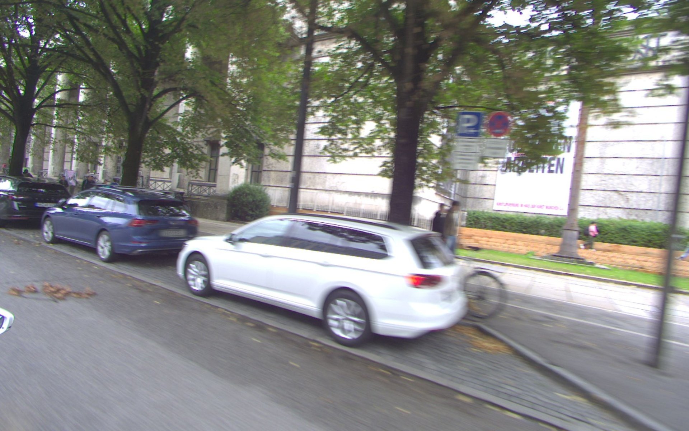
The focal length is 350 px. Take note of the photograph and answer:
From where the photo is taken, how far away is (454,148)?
19.4 ft

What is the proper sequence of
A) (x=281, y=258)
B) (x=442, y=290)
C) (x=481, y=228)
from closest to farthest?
(x=442, y=290) < (x=281, y=258) < (x=481, y=228)

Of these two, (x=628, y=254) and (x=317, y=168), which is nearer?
(x=628, y=254)

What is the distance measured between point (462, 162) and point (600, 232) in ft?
62.0

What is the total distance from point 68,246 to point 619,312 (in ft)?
40.5

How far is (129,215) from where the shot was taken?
23.2 ft

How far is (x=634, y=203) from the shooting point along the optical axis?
77.2 ft

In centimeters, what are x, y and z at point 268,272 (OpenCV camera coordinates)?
(-105, 62, 479)

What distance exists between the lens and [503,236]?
856 inches

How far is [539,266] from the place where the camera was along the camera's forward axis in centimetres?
1306

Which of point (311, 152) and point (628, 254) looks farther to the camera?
point (311, 152)

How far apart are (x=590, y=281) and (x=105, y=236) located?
13.4 m

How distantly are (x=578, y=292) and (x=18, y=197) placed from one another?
1542cm

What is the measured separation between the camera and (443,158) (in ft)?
38.5

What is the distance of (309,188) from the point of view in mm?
24288

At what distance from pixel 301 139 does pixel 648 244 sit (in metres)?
20.5

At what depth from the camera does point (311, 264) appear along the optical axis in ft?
14.7

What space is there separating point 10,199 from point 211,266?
28.6 ft

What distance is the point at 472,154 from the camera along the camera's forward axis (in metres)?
5.87

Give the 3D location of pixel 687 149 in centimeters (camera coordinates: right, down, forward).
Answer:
(405, -86, 420)

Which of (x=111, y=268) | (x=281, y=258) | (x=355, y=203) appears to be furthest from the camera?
(x=355, y=203)

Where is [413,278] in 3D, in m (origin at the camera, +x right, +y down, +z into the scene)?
(0.75, 0.57, 3.91)

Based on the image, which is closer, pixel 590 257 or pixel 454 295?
pixel 454 295
